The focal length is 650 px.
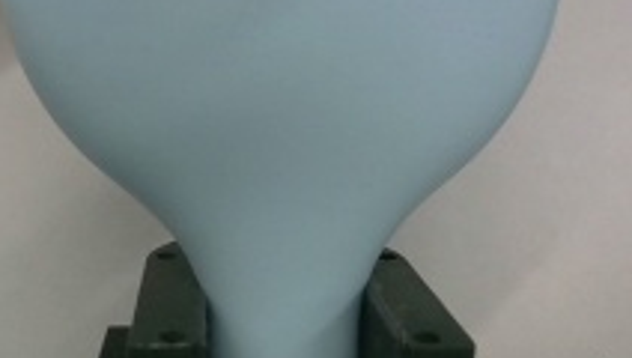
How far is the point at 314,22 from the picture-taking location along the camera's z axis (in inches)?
2.67

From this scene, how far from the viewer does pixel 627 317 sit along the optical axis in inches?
6.82

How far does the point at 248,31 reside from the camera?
0.220 ft

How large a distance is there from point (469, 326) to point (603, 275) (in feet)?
0.130

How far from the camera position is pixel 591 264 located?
0.586 feet

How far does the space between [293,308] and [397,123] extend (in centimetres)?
2.5

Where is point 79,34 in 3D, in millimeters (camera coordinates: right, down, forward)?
(-25, -15, 67)

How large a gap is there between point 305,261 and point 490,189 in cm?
11.8

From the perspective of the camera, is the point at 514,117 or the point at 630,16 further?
the point at 630,16

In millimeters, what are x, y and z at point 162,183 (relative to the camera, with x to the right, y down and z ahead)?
(-18, 0, 73)

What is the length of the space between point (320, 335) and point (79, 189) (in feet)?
0.351

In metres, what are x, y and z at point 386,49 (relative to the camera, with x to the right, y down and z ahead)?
(0.007, -0.013, 0.070)

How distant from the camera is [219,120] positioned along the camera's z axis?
0.069 metres

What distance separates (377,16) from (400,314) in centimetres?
3.4

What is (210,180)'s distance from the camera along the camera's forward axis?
0.072m

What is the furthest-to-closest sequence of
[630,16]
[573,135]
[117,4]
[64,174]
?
[630,16] → [573,135] → [64,174] → [117,4]

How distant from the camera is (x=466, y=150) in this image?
0.077m

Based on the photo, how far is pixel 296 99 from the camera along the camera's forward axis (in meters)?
0.069

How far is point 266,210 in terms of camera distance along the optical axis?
0.241ft

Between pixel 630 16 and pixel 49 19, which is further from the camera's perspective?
pixel 630 16

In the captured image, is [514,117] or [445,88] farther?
[514,117]

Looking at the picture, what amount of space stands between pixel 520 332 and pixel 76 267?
0.112 meters

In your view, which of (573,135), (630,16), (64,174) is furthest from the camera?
(630,16)
